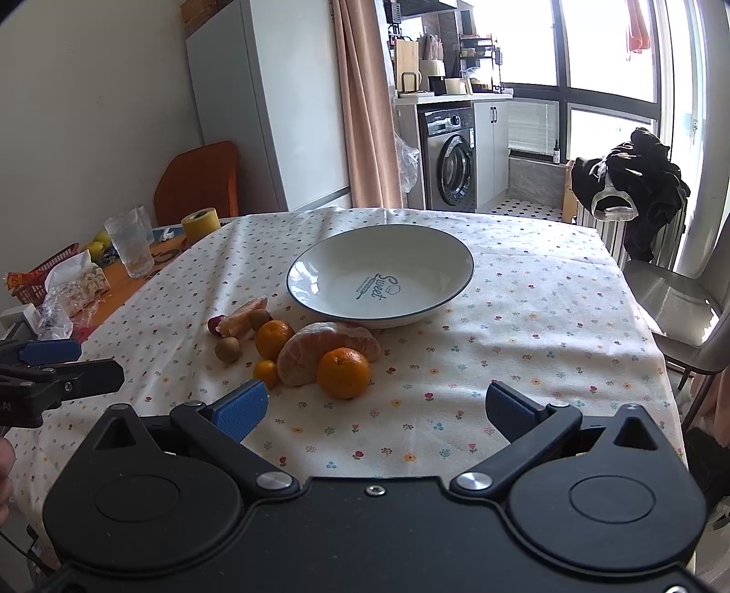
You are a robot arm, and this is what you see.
Prompt: Could you estimate how far the orange at 343,369 is from the camera? In inches, please.
Response: 10.0 in

Prompt: Could you estimate how far the peeled segment at 297,361 is from the camera? In inches, please.
Response: 10.8 in

Prompt: Could you estimate how far the yellow tape roll at 201,223 is from the camera? In inches, please.
Response: 23.7 in

Prompt: Could you estimate how far the white bowl at 378,277 is from the camera? In inches, please.
Response: 15.8 in

Prompt: is the orange at 343,369 thinner than 0.72 in across
(Y/N)
Response: N

